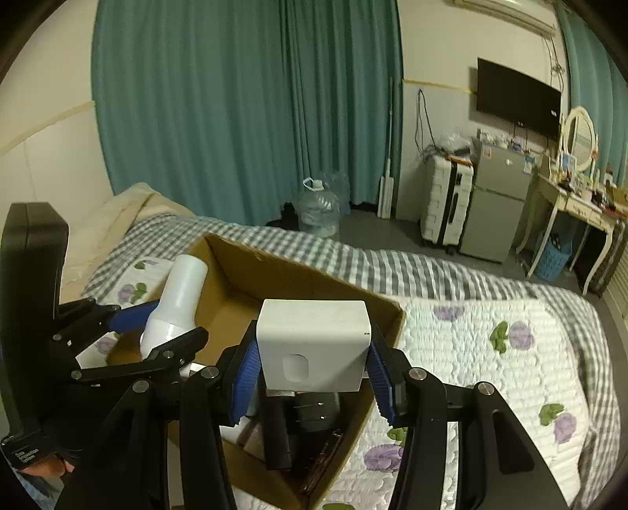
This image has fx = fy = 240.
> is the point at <345, 101> nearer to camera compared to the white rectangular box @ <314, 345>
Reply YES or NO.
NO
> How far off is the small fridge @ <497, 204> from whoever took this picture, in m? Roughly is fine. Answer in a sentence.
The small fridge @ <497, 204> appears at a camera distance of 1.2 meters.
> How far away does the point at <404, 181> sit from the point where this was shot, in m? Roughly is fine. Tell me briefly.
The depth of the point at <404, 181> is 1.8 meters.
> depth of the point at <471, 368>
[m] Roughly is fine. Tell me briefly.
The depth at the point at <471, 368> is 0.2 meters.
> From the camera, how far is the point at <457, 325>, in m? Roughly is fine. Tell me briefly.
The point at <457, 325> is at a depth of 0.3 meters.
> So how far away from us is the white suitcase @ <446, 204> in this picture, in m? Roughly is fine. Answer in a sentence.
From where the picture was taken, the white suitcase @ <446, 204> is about 1.3 meters away.
> What is the distance between the white suitcase @ <446, 204> and the small fridge @ <497, 204>, measured point to point, in m? Roughly is fine. Answer in a sentence.
The distance from the white suitcase @ <446, 204> to the small fridge @ <497, 204> is 0.4 meters.
